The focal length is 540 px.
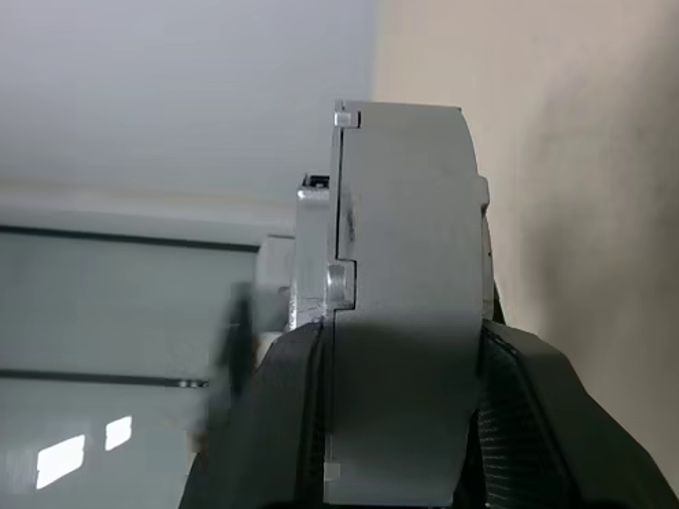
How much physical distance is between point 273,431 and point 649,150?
164 millimetres

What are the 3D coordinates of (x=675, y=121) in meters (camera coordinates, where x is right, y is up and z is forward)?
(0.101, 0.040, 0.164)

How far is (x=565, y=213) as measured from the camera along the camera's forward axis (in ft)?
0.730

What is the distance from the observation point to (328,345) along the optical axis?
0.292ft

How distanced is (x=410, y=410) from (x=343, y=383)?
1.3 centimetres

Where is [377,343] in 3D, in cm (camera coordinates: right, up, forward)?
(0.6, -1.5, 9.0)

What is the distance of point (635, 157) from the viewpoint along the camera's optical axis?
0.181 m

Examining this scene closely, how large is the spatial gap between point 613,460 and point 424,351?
0.034m

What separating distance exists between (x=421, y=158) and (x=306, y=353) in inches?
1.77

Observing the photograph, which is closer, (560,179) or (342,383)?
(342,383)

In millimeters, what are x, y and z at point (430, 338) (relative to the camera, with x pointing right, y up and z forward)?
(15, -14, 90)

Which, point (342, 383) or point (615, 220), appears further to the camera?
point (615, 220)

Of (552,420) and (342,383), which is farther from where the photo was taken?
(342,383)

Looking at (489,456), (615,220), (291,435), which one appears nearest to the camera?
(291,435)

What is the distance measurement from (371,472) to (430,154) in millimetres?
60

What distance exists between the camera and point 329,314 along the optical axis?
0.295 feet

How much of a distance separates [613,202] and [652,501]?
0.152m

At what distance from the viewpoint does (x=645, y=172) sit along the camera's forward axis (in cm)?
17.6

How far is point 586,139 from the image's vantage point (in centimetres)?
21.1

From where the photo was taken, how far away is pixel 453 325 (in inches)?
3.52

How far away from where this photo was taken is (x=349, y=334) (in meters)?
0.089

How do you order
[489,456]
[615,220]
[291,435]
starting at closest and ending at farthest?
[291,435], [489,456], [615,220]

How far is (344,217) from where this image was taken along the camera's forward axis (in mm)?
96
